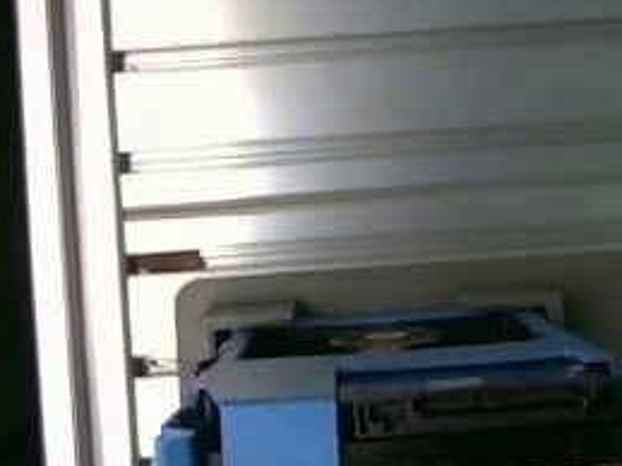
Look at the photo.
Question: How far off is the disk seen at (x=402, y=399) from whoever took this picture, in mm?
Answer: 221 mm

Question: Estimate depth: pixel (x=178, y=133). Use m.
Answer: 0.374 m

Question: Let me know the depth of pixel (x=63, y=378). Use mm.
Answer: 379 mm

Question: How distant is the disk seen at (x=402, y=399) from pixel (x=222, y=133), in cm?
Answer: 18.0 cm

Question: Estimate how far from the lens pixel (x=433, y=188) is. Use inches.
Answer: 14.7 in

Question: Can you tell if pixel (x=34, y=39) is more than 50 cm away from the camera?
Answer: no

